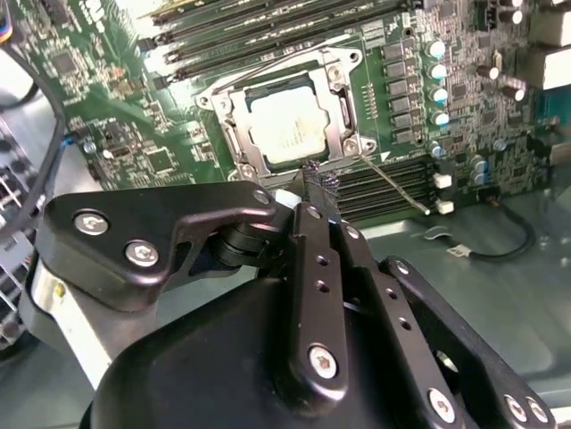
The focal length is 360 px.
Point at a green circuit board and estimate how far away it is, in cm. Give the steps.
Position in the image: (131, 67)
Opposite edges: (63, 103), (533, 103)
Span in the image = 533 - 63 = 470 px
Real span: about 29.4 cm
Depth = focal length * real span / span in the image = 360 * 29.4 / 470 = 22.5 cm
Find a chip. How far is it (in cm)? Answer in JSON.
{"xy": [64, 64], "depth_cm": 21.2}
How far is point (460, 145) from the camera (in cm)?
22.9
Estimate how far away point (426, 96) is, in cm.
21.4
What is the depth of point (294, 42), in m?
0.200
